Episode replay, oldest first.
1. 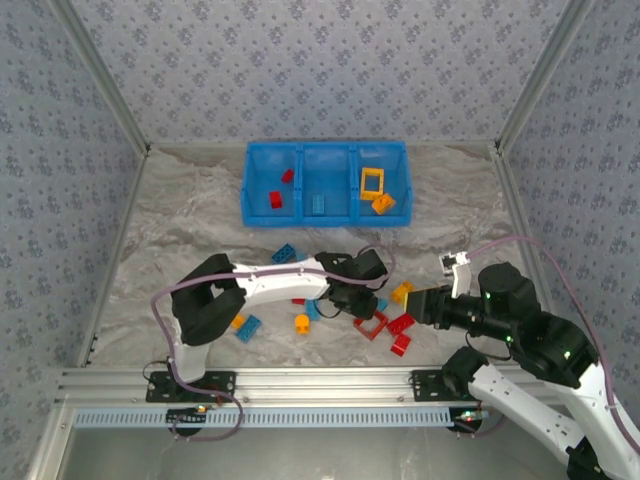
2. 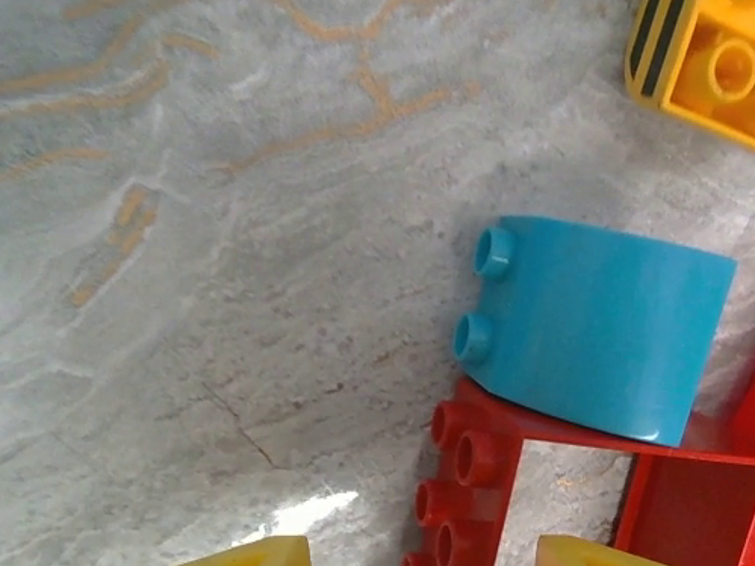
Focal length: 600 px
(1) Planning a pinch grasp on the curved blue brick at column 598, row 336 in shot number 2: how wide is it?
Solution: 4.0 centimetres.
